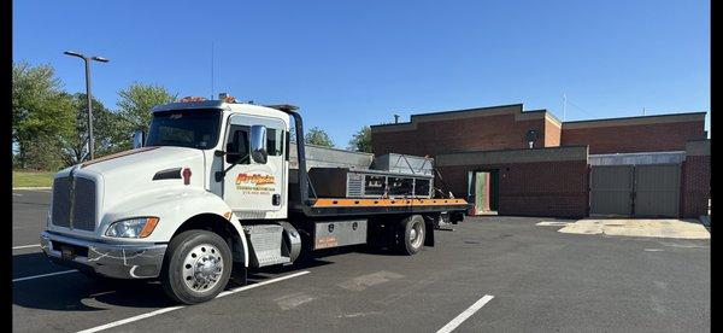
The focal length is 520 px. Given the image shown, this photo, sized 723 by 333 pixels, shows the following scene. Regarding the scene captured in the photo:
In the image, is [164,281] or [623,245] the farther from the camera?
[623,245]

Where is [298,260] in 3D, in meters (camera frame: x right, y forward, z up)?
(-1.25, 10.37, -1.85)

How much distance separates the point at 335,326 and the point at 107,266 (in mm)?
2705

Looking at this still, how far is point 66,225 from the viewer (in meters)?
6.64

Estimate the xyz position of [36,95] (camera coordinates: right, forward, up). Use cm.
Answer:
(-2940, 4741, 638)

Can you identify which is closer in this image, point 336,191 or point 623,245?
point 336,191

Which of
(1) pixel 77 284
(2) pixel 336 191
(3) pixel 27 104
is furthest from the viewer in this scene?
(3) pixel 27 104

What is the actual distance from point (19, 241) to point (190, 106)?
26.6ft

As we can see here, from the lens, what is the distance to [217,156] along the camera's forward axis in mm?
7266

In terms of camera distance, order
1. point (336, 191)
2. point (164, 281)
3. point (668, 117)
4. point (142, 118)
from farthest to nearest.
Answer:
point (142, 118)
point (668, 117)
point (336, 191)
point (164, 281)

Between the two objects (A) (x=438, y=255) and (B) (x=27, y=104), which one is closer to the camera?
(A) (x=438, y=255)

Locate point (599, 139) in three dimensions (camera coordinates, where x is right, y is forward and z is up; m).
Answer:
(17.62, 38.78, 2.01)

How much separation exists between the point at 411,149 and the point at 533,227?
21.5 m

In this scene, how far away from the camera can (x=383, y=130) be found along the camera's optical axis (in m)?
44.1

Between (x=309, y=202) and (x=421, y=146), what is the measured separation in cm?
3340

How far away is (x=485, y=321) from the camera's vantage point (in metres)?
6.11

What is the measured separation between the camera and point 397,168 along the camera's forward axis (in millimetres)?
11695

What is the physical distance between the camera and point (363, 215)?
33.2ft

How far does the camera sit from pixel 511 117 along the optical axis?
122ft

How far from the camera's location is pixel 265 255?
25.2 ft

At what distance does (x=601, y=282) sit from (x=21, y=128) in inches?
1942

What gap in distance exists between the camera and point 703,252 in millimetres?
13258

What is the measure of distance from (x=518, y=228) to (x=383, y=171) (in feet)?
36.9
